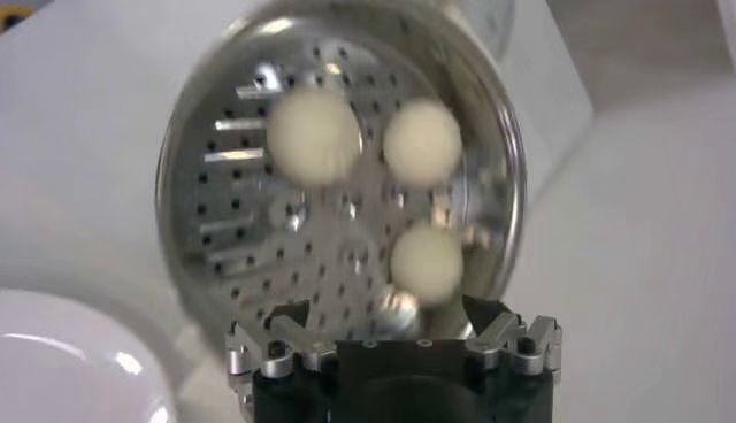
Say the depth of point column 573, row 54. [inches] Answer: 32.9
Between point column 690, row 77 and point column 627, row 366, how far is it (inches)? Answer: 21.7
I want to know how far point column 690, row 77 is from the camera. [inches] Answer: 25.9
Find which of point column 627, row 366 and point column 53, row 30 lies farther from the camera. Answer: point column 627, row 366
Quick one: depth of point column 481, row 135 (inches)? Answer: 14.3
Is point column 621, row 295 or point column 84, row 40 the nearer one? Answer: point column 84, row 40
